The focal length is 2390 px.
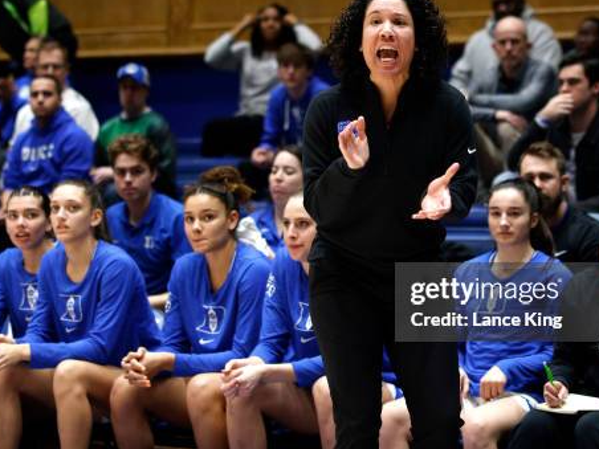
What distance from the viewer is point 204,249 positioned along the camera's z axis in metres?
7.18

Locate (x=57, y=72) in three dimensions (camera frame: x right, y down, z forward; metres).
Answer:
(-1.15, -0.72, 11.37)

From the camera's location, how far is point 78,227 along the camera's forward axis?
7.33 metres

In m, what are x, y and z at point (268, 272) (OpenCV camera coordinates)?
(-0.09, 0.14, 7.20)

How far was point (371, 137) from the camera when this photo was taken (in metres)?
4.26

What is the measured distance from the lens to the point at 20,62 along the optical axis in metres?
13.0

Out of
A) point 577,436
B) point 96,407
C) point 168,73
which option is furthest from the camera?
point 168,73

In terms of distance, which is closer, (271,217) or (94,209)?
(94,209)

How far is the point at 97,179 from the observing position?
33.5 feet

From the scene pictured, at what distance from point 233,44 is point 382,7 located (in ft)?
26.1

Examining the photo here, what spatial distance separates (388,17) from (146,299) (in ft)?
10.3

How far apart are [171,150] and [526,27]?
167 centimetres

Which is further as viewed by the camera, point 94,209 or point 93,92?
point 93,92

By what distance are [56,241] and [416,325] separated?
4.18m

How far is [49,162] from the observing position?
10.3 metres

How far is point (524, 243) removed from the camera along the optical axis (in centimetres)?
678

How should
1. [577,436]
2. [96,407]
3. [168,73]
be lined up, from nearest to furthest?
[577,436], [96,407], [168,73]

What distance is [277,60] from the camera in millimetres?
10545

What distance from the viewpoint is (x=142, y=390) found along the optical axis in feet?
22.3

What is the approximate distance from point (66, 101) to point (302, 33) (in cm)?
124

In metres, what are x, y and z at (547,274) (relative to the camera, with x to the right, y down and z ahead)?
(0.69, 0.14, 6.62)

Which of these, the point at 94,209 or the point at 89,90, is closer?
the point at 94,209

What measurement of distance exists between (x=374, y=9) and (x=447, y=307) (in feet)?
1.87
